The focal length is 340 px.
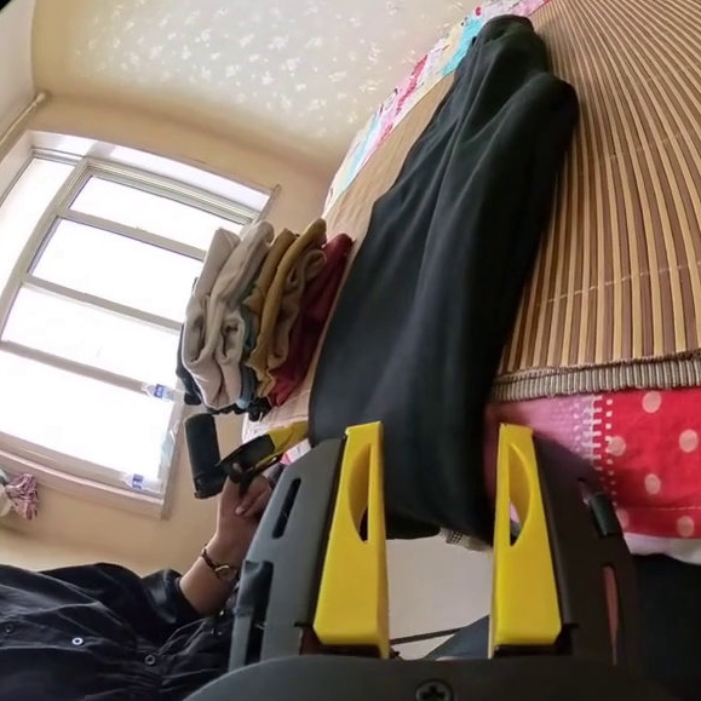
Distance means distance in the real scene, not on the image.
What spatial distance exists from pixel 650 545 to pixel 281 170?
2.318 m

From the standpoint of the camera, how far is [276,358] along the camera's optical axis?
1.874 feet

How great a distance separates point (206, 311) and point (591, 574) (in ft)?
1.971

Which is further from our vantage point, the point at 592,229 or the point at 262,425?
the point at 262,425

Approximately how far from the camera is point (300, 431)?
1.490 ft

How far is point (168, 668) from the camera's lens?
0.867 feet

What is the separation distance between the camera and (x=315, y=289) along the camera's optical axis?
614mm

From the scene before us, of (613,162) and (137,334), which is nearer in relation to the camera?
(613,162)

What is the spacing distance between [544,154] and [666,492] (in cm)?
20.5

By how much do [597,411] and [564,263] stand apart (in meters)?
0.083

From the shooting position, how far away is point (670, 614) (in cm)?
6.1

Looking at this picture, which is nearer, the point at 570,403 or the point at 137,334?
the point at 570,403

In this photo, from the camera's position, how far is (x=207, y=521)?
4.980 feet

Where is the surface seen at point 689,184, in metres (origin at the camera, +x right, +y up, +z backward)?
(0.144, 0.091, -0.097)

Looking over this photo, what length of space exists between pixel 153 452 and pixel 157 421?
0.154 meters

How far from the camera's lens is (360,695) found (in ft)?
0.111

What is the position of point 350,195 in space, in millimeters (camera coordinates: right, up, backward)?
(-16, 455, -976)

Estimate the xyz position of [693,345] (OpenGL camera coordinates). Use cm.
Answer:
(11.5, 1.0, -7.8)

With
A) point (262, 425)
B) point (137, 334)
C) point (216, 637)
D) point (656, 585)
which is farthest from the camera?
point (137, 334)

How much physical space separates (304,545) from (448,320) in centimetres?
14.4

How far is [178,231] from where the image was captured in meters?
1.930

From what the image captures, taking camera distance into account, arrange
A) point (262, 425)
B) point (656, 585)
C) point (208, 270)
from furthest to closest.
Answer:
point (262, 425) → point (208, 270) → point (656, 585)

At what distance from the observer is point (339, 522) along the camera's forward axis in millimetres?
76
